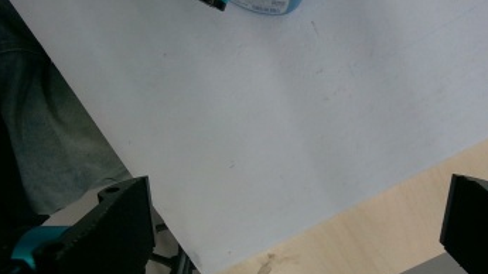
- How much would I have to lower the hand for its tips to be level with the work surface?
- I'd estimate 22.2 cm.
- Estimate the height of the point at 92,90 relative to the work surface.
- Its height is 1.5 cm.
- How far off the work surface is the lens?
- It's 32.8 cm up.
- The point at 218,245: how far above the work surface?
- Its height is 1.7 cm.
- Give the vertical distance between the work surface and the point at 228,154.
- Its height is 1.5 cm.
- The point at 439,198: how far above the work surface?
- Its height is 0.0 cm.
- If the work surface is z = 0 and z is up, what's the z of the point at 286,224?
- It's 1.6 cm up.
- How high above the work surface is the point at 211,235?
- It's 1.7 cm up.
